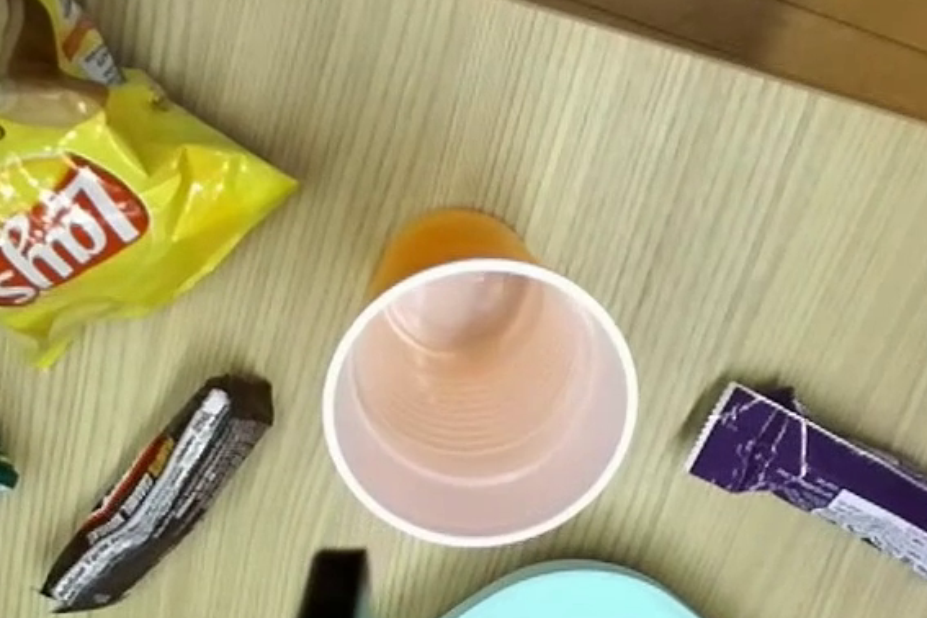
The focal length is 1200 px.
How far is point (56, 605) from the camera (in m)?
0.491
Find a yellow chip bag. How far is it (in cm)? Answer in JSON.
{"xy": [41, 175], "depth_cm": 35.8}
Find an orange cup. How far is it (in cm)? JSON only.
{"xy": [481, 404], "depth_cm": 42.6}
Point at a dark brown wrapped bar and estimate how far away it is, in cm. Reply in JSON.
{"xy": [162, 494], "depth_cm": 45.6}
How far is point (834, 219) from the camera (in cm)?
44.8
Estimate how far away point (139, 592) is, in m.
0.503
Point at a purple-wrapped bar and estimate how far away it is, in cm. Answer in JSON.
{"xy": [842, 484], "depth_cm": 47.7}
